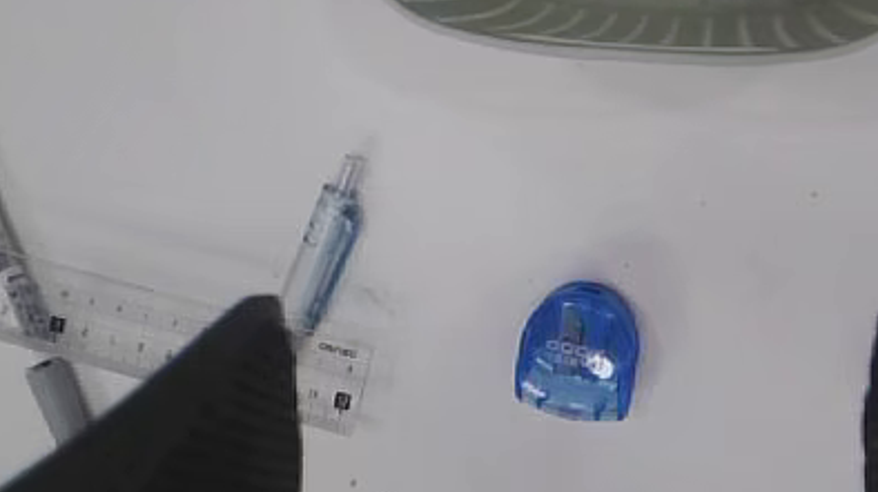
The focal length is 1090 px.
The gripper should point straight at the blue pencil sharpener @ (x=578, y=352). How far must it move in each in-plane direction, in mm? Return JSON. Positive means left and up.
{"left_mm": -4, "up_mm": -136}

how much further does the gripper need to advance to be level with the blue pencil sharpener @ (x=578, y=352)
In mm, please. Return JSON.
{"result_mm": 170}

